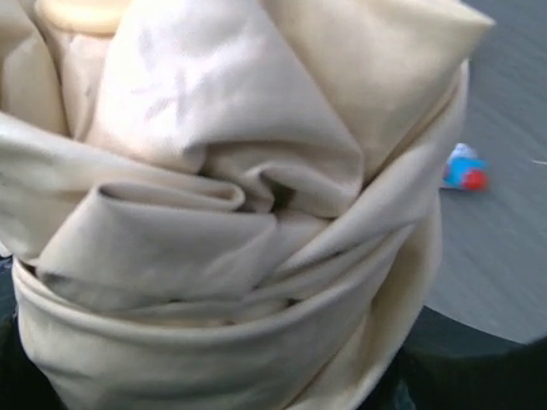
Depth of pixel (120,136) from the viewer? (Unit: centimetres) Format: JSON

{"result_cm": 6.2}

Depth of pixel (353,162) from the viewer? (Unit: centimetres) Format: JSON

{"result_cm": 6.8}

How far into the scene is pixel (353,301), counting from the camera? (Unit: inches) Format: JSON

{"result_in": 2.9}

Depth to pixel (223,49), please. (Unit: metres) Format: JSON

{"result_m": 0.060}

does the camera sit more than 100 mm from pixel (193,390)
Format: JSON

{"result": false}

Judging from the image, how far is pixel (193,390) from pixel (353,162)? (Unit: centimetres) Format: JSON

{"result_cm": 3.5}

